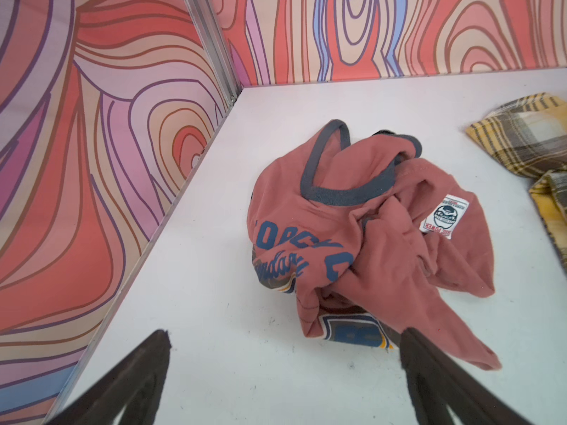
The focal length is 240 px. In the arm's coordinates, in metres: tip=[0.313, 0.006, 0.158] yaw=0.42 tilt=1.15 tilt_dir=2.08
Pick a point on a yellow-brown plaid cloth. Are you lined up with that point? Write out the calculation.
Yellow-brown plaid cloth: at (540, 133)
Spot straight below the gripper: (313, 383)
Gap right in the image ~ 0.298 m
Gap up in the image ~ 0.225 m
Image right, in the arm's axes = (cos(yaw), sin(yaw)) = (cos(0.42), sin(0.42)) = (0.913, 0.408)
Image up, in the arm's axes = (-sin(yaw), cos(yaw)) = (-0.408, 0.913)
Move = gap right * image right + gap up * image up = 0.298 * (0.913, 0.408) + 0.225 * (-0.408, 0.913) = (0.180, 0.327) m
Target = tip + move = (0.313, 0.006) + (0.180, 0.327) = (0.493, 0.333) m
Distance to move = sqrt(0.180**2 + 0.327**2) = 0.373 m
Lined up (within 0.02 m)? 0.373 >= 0.02, so no
